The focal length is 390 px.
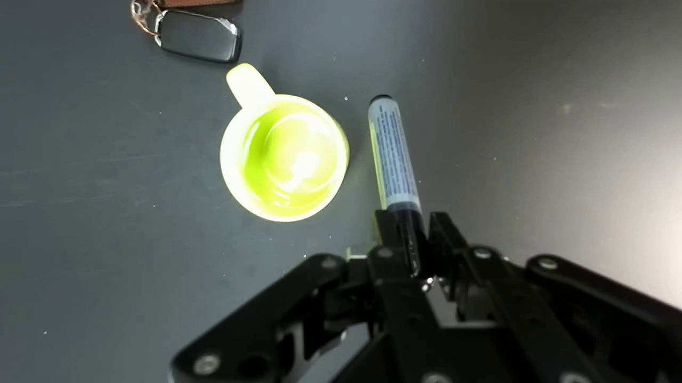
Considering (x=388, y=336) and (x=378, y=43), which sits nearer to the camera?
(x=388, y=336)

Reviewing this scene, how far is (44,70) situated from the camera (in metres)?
0.362

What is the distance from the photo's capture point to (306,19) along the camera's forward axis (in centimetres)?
34.3

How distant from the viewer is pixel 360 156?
0.359 meters

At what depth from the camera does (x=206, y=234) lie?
378mm

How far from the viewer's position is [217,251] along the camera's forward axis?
381mm

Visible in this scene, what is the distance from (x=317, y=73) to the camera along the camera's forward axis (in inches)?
13.75

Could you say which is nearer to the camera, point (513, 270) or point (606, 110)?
point (513, 270)

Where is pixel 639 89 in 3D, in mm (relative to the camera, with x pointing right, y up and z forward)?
(255, 90, 337)

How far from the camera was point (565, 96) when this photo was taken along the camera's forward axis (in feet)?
1.119

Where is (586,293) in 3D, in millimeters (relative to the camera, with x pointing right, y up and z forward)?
(66, -27, 107)

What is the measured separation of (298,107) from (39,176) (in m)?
0.274

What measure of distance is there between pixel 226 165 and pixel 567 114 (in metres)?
0.291

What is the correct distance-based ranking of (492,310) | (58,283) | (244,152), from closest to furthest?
(492,310)
(244,152)
(58,283)

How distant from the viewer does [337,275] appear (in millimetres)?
115

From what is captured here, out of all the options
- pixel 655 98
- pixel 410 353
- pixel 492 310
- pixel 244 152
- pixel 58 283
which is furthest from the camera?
pixel 58 283

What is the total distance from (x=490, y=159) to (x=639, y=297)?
0.856 feet

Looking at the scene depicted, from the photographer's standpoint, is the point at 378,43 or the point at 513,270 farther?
the point at 378,43

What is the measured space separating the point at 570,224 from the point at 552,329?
1.042ft

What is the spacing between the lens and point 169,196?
37.4 centimetres

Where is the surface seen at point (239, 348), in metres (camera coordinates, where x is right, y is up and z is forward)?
(-0.023, -0.034, 0.086)

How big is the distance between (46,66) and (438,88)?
1.178 ft

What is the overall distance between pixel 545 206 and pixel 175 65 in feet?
1.180
